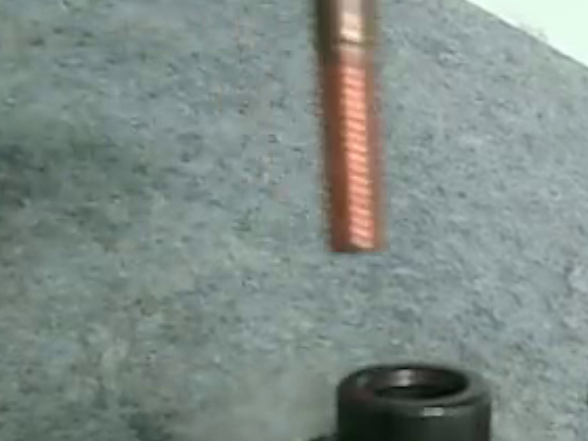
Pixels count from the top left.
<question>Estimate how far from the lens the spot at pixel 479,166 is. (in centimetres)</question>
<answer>36.7</answer>
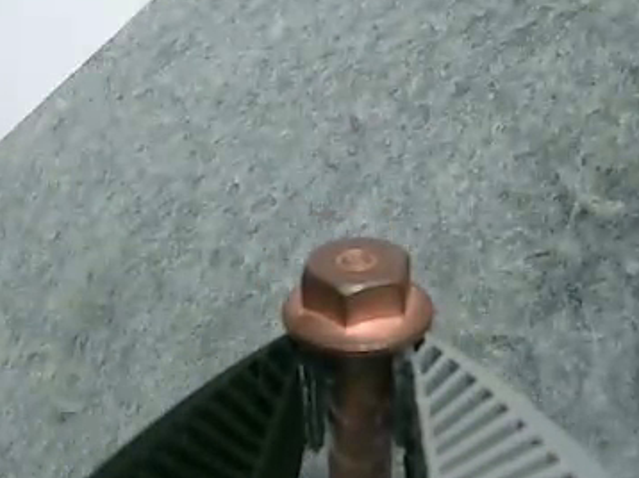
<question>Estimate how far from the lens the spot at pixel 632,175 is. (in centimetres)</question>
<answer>20.1</answer>
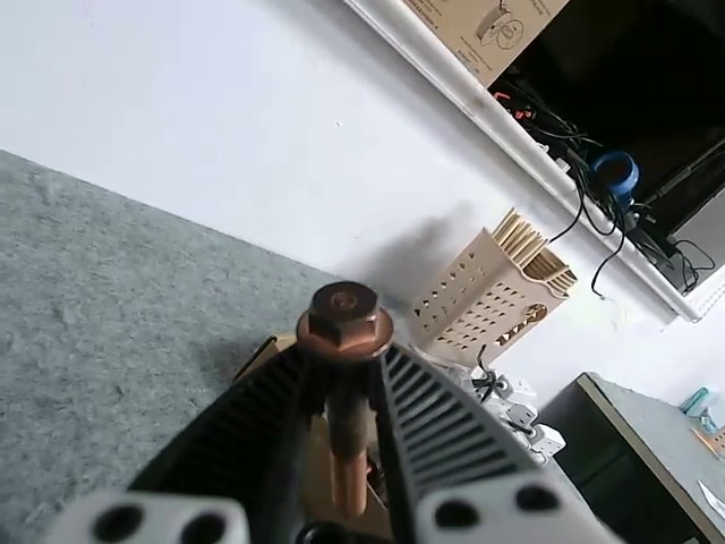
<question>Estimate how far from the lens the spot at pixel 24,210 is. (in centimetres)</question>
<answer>34.7</answer>
